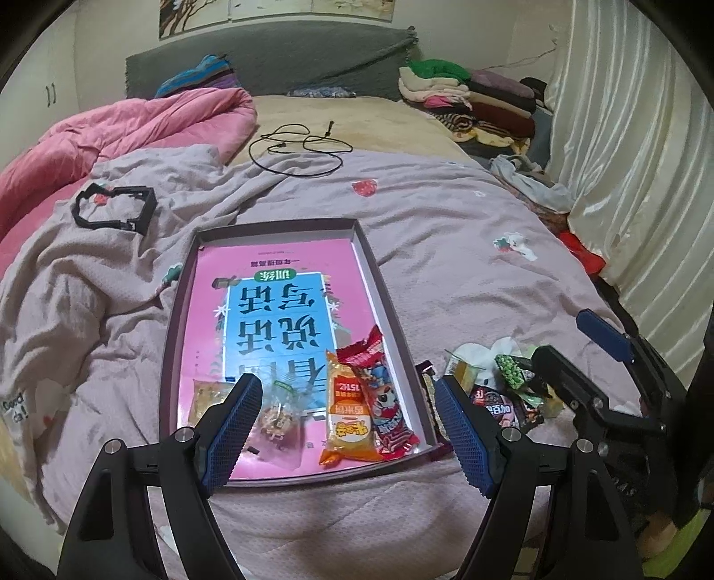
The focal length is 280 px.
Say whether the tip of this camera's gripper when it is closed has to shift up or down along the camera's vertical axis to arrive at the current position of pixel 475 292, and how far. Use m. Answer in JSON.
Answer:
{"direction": "up", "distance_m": 0.051}

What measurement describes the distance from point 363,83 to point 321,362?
201.1 centimetres

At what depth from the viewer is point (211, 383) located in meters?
0.207

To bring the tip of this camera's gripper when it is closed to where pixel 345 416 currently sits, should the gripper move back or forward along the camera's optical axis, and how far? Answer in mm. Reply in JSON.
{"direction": "forward", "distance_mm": 75}

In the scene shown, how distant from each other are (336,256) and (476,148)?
1553mm

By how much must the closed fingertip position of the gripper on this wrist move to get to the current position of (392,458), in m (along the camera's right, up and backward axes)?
(0.035, -0.092, -0.069)

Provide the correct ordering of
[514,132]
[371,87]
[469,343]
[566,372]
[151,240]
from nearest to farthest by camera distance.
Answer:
[566,372], [469,343], [151,240], [514,132], [371,87]

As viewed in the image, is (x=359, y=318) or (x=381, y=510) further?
(x=359, y=318)

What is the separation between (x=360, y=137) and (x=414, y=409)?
0.834m

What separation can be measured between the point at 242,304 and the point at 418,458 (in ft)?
0.787

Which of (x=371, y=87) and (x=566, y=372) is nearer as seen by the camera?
(x=566, y=372)

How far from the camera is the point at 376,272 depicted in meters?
0.314

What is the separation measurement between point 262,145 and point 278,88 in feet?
4.272

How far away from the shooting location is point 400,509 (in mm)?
182

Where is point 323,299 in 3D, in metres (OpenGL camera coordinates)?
(-0.031, 0.007, -0.310)

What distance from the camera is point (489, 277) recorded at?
13.74 inches

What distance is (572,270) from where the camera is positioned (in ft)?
1.327

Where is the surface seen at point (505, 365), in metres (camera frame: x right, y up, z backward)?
(0.160, -0.062, -0.248)

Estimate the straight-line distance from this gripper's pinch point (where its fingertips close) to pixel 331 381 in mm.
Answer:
98

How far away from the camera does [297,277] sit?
32.6 centimetres

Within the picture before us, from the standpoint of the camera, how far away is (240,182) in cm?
45.2

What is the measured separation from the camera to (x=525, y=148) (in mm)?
1335

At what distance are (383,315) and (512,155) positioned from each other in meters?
1.739

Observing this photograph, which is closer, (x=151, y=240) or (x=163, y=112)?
(x=151, y=240)

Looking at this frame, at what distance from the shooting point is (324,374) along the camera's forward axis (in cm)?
25.4

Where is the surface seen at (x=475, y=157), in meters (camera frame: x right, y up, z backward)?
(0.761, 0.901, -1.383)

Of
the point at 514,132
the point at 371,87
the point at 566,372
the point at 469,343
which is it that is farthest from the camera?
the point at 371,87
